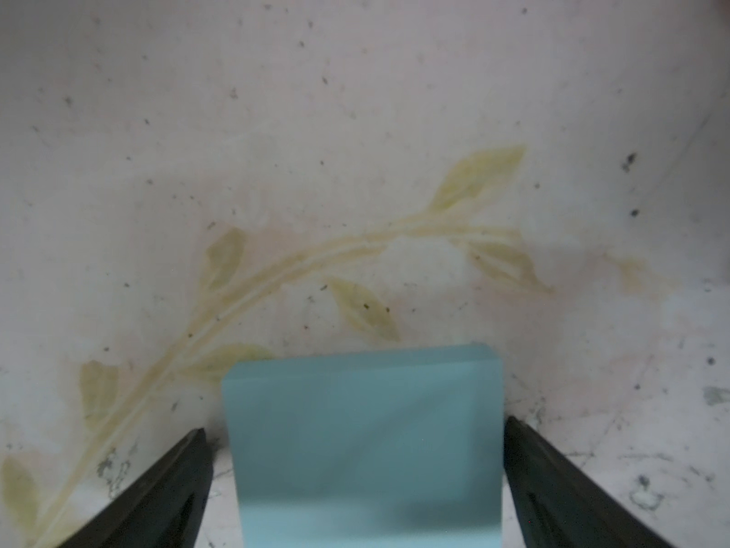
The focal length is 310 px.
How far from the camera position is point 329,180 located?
8.5 cm

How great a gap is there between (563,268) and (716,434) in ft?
0.241

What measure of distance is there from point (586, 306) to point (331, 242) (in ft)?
0.256

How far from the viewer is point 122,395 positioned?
93 millimetres

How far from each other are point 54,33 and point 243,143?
5.5cm

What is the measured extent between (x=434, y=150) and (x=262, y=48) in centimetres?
5.2

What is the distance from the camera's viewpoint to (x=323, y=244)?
8.8 cm

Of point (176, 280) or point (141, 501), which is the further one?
point (176, 280)

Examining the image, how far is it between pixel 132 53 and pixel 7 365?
9.5cm

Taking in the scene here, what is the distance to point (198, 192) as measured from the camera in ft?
0.277

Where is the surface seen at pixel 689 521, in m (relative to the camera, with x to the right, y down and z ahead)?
(0.108, 0.077, 0.107)

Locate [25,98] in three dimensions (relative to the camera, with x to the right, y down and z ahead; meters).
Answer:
(-0.092, -0.044, 0.079)

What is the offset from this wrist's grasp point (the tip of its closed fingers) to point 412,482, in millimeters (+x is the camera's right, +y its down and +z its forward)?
(16, 7, -6)

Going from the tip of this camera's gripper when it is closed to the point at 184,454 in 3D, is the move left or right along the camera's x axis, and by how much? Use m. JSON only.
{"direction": "left", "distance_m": 0.046}

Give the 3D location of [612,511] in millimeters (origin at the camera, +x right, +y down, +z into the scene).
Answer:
(52, 46, 67)

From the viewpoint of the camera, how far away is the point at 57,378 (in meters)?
0.092

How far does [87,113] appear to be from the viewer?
80mm

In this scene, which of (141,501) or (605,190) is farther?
(605,190)

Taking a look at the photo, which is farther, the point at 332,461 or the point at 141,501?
the point at 332,461

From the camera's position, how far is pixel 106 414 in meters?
0.094

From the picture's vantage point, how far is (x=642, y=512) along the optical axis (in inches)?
4.18

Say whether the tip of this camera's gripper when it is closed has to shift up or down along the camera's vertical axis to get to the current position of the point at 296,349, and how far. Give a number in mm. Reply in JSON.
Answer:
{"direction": "up", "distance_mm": 28}

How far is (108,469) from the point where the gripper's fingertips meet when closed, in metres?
0.081

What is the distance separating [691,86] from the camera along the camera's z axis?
8.5 cm

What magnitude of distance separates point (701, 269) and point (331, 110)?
11.6 cm
